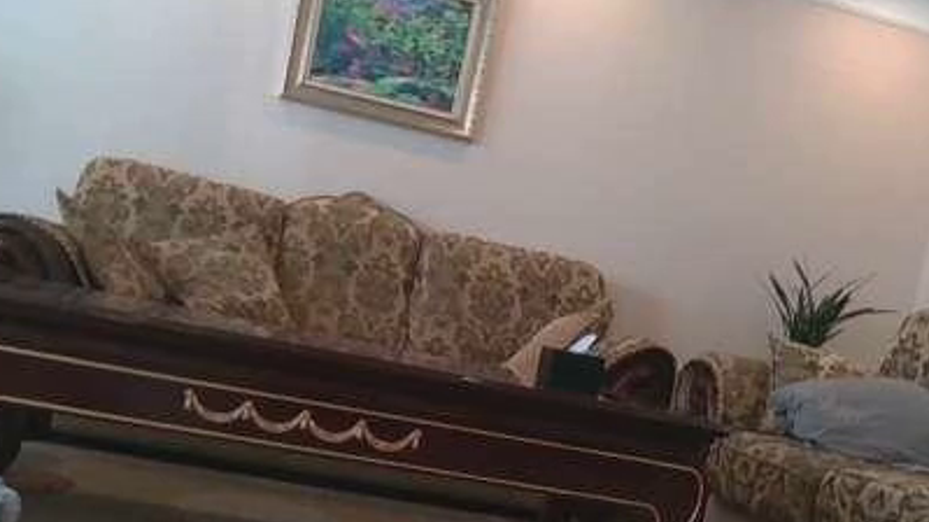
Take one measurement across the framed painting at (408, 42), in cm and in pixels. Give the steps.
True size ≈ 76.9 cm
Edges: (299, 17), (485, 60)
Size in the image = √((485 - 299)² + (60 - 17)²) = 191 px
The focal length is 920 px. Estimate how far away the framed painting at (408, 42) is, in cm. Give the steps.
Distance = focal length · true size / size in the image = 920 · 76.9 / 191 = 370.4 cm
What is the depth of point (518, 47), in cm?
381.4
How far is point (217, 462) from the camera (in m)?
2.788
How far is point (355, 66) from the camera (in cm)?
370.4
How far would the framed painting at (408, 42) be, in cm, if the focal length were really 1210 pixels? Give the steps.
Distance = focal length · true size / size in the image = 1210 · 76.9 / 191 = 487.2 cm
